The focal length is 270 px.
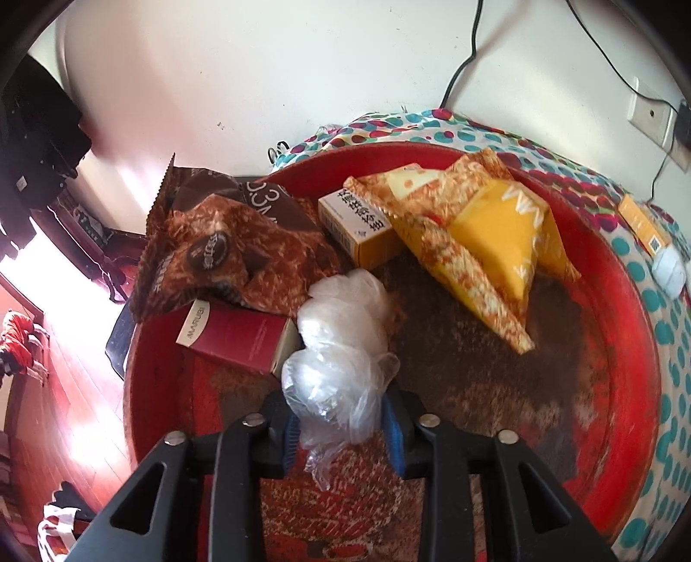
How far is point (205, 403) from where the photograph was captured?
0.432 ft

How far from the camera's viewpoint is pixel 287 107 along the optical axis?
1.233 ft

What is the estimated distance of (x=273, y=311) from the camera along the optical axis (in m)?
0.125

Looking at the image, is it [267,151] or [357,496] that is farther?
[267,151]

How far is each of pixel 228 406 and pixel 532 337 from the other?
18.3 cm

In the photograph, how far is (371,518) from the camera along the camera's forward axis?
0.092 m

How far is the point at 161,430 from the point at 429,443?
5.21 inches

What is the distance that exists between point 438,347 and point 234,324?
0.109 m

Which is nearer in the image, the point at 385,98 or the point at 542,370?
the point at 542,370

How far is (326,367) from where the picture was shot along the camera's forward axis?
91mm

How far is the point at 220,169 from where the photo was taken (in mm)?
565

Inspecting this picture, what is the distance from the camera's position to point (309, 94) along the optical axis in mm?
344

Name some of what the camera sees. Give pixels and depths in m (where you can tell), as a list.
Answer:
- yellow snack packet [483,241]: 0.103 m
- crumpled clear plastic bag [340,346]
- small orange-and-white box [356,225]: 0.150 m
- red tray [626,368]
- brown snack packet [225,255]: 0.100 m
- dark red box [235,337]: 0.121 m

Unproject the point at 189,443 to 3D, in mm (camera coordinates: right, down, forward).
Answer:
(-46, 45, 62)

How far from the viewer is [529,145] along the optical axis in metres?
0.255

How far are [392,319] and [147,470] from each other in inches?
5.37

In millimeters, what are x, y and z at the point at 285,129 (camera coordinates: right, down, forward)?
(-104, -315, 420)
